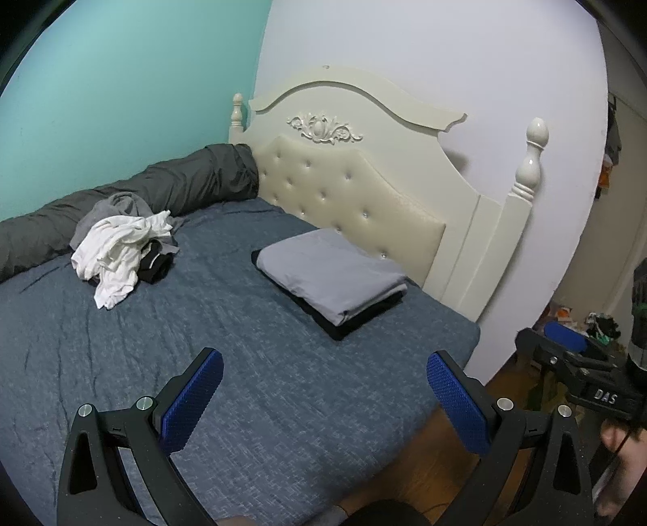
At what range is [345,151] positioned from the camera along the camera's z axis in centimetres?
72.7

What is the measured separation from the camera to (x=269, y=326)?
0.54 m

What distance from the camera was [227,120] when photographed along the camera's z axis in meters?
1.14

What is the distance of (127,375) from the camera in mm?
358

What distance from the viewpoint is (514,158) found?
0.45 metres

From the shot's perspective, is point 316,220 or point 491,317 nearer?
point 491,317

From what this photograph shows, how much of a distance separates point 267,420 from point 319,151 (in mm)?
809

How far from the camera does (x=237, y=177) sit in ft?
3.37

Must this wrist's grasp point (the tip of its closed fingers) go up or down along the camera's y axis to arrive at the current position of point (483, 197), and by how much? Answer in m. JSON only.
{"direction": "up", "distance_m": 0.218}

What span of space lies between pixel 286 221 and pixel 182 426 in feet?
3.07

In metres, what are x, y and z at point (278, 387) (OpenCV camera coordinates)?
(-0.085, 0.210, 0.412)

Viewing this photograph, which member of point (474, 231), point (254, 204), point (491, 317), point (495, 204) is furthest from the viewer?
point (254, 204)

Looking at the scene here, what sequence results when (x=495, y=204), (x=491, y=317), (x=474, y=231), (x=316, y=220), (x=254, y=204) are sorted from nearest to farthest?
(x=495, y=204) < (x=474, y=231) < (x=491, y=317) < (x=316, y=220) < (x=254, y=204)

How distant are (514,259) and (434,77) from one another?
1.889 ft

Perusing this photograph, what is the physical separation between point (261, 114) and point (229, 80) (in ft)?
1.31

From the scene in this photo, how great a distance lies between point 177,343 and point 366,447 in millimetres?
436

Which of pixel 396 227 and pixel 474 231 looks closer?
pixel 474 231

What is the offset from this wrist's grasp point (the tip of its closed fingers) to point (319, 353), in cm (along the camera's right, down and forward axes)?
(-0.9, 12.9, 35.7)

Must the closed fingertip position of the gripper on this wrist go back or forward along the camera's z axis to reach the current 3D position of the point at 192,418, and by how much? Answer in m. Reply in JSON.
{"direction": "back", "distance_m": 0.055}

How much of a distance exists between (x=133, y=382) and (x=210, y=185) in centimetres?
89.5

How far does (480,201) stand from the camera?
498 millimetres

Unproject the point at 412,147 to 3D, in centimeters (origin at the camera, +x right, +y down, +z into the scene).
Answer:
(23.9, -34.0, 57.5)

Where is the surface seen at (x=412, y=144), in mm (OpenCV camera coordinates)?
(238, -347, 571)

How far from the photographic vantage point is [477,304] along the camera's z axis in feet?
1.89

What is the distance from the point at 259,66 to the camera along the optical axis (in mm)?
1016

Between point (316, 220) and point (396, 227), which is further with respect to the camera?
point (316, 220)

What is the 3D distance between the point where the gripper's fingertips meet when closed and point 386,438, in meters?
0.34
